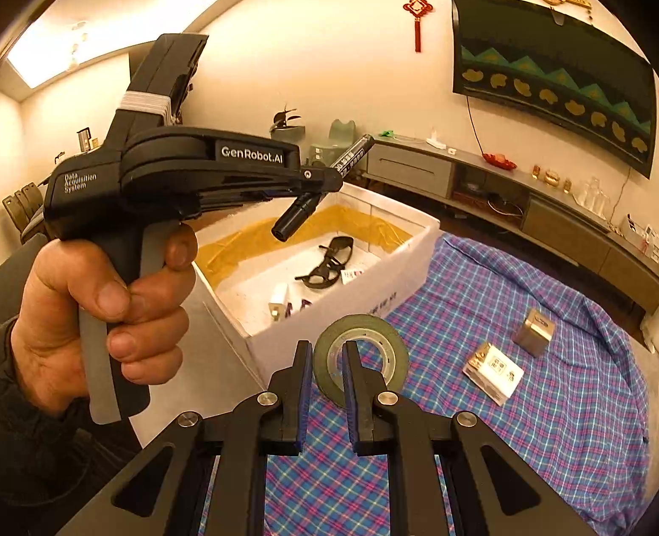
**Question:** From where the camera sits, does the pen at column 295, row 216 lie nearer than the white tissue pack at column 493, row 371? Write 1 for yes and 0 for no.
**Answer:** 1

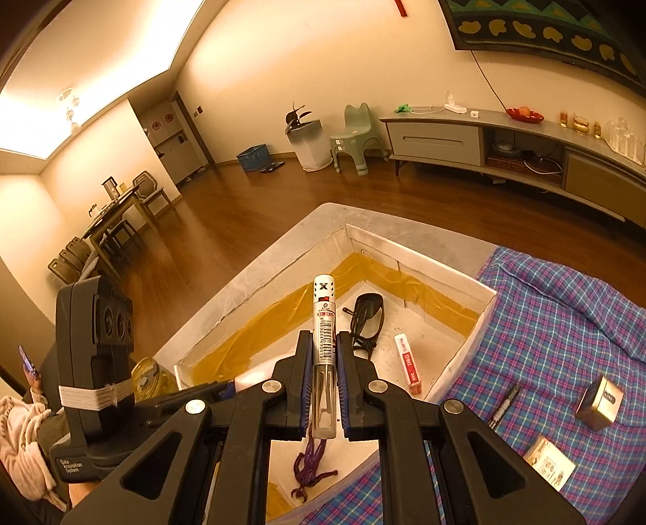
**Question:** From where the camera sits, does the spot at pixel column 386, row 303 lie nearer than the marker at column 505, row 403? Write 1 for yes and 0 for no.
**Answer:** 0

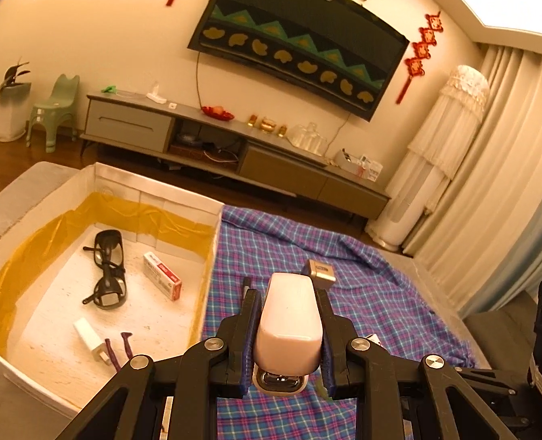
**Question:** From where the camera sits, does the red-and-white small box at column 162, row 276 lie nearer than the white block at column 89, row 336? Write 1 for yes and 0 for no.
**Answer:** 0

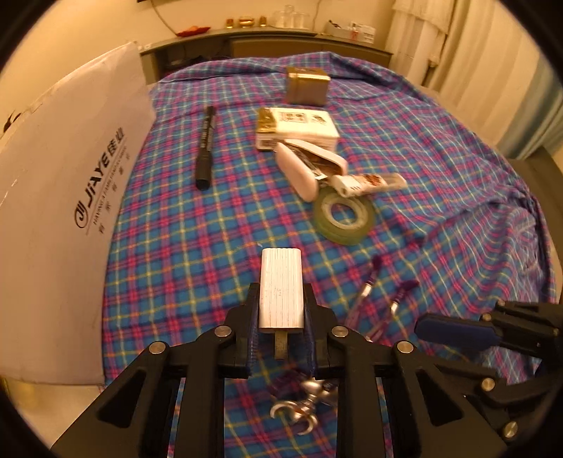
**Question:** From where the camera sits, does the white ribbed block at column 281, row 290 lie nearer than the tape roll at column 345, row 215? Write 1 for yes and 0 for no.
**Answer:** 1

